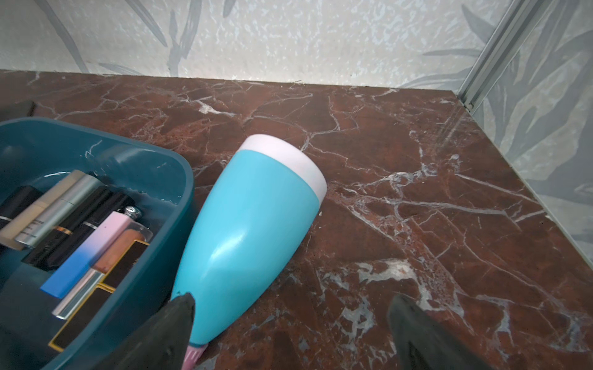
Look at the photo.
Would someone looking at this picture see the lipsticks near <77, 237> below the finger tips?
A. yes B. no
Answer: B. no
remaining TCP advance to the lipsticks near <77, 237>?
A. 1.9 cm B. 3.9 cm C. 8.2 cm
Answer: C. 8.2 cm
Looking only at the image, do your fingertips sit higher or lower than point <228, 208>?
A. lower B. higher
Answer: A. lower
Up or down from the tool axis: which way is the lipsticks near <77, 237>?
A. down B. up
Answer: A. down
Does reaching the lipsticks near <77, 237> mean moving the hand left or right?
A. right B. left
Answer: B. left
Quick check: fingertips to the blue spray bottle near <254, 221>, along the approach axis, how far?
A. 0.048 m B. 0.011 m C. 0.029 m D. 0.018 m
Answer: A. 0.048 m
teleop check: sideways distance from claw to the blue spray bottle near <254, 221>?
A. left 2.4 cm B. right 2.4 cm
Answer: A. left 2.4 cm
